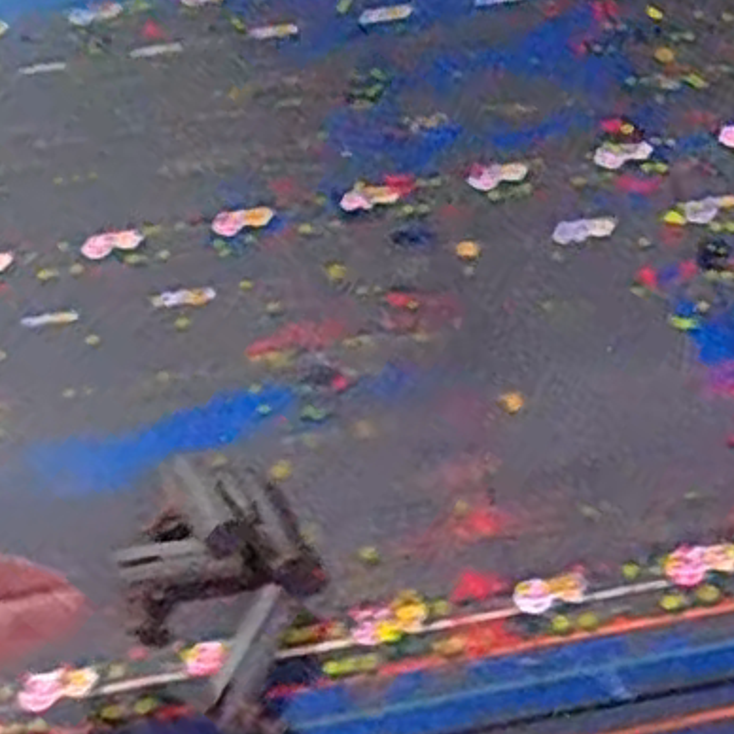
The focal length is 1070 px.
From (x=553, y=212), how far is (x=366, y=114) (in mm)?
135

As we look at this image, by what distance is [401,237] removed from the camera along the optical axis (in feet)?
1.99

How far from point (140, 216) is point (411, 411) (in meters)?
0.20

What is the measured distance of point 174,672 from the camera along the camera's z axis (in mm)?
488

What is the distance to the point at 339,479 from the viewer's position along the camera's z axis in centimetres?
53.2

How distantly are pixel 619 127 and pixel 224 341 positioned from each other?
10.67 inches

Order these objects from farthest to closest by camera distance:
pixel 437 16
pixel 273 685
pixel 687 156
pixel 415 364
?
pixel 437 16, pixel 687 156, pixel 415 364, pixel 273 685

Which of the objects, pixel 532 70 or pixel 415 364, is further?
pixel 532 70

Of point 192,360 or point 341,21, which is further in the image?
point 341,21

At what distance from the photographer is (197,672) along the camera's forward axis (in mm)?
487

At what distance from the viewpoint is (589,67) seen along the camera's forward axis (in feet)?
2.18

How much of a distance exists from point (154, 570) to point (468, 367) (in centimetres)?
19.1

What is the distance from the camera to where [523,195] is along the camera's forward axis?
0.62 metres

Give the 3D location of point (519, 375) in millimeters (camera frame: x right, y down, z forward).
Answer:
(80, 4, 558)

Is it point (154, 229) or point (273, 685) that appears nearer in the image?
point (273, 685)

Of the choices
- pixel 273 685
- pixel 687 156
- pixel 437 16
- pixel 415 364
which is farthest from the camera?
pixel 437 16

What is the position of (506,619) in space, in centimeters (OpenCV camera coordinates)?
(6.4, 11.7, 49.5)

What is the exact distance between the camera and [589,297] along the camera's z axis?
58.4 centimetres

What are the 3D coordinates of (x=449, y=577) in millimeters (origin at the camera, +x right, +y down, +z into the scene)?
(39, 100, 506)

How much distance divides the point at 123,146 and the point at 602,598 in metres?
0.38

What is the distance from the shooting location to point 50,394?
1.873 ft

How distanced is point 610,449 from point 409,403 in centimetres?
10.4

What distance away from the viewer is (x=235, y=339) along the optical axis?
57.9 cm
